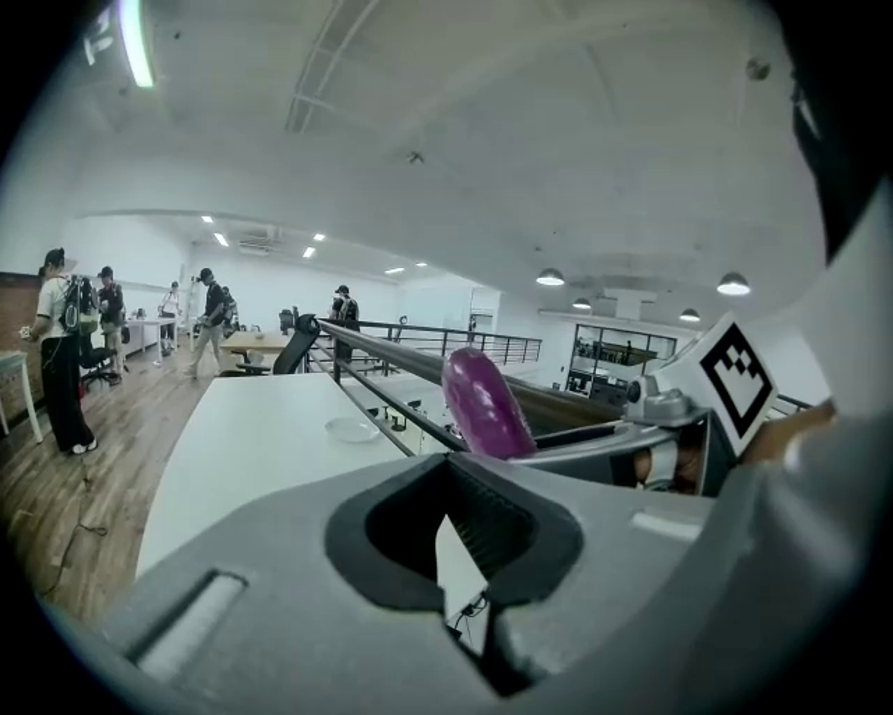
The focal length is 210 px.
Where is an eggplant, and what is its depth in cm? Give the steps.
Pixel: (487, 402)
Edges: (455, 421), (511, 393)
Span in the image = √((511 - 455)² + (421 - 393)²) = 63 px
Physical span ≈ 4.7 cm
Depth = focal length × physical span / span in the image = 210 × 4.7 / 63 = 15.7 cm
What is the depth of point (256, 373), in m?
1.204
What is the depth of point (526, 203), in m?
3.030
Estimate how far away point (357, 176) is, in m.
2.290
